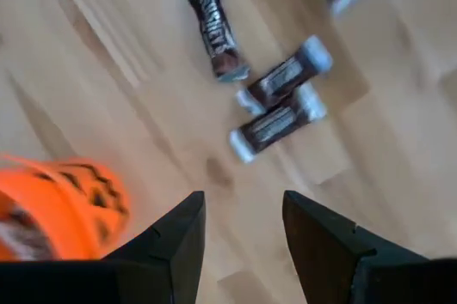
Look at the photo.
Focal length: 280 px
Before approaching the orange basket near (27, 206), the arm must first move 13.2 cm left and 3.5 cm down.
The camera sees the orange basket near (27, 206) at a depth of 17.3 cm.
